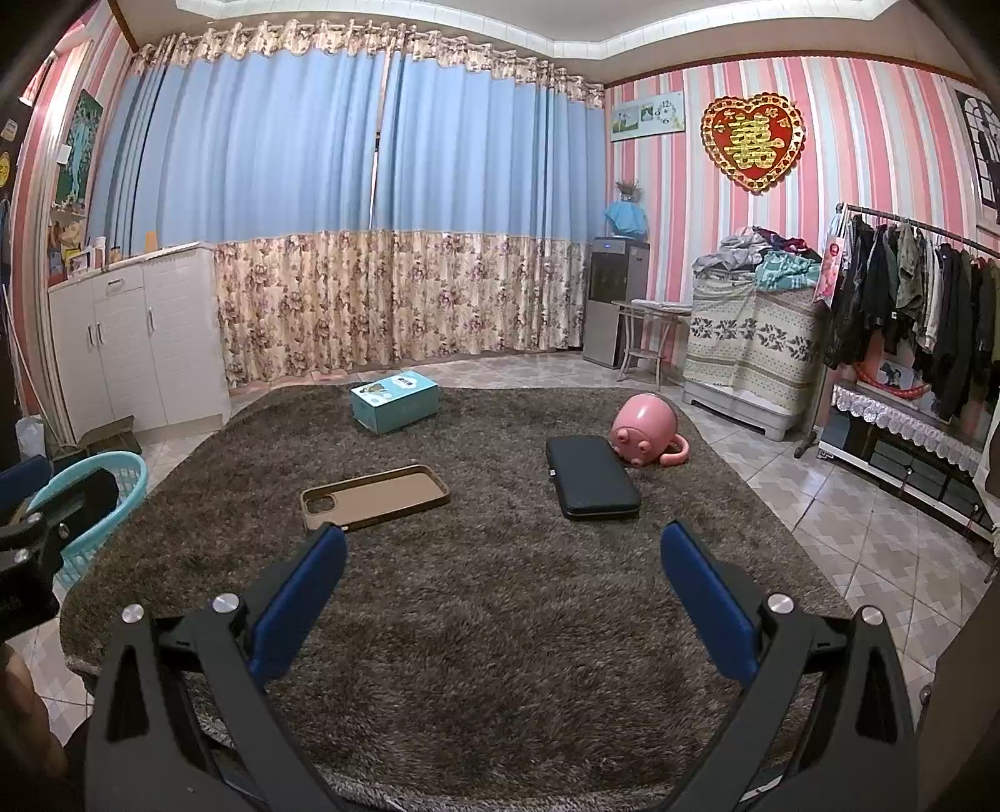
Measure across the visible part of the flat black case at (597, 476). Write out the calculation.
True span ≈ 8.5 cm
Endpoints: (550, 479), (628, 475)
Span in the image = √((628 − 550)² + (479 − 475)²) = 78 px
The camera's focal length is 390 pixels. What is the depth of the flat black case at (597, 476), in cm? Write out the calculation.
Depth = focal length × true span ÷ span in the image = 390 × 8.5 ÷ 78 = 42.5 cm
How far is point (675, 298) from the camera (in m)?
2.628
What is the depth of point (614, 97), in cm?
250.2
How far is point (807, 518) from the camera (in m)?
1.110
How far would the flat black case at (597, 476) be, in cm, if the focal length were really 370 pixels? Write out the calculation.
Depth = focal length × true span ÷ span in the image = 370 × 8.5 ÷ 78 = 40.3 cm
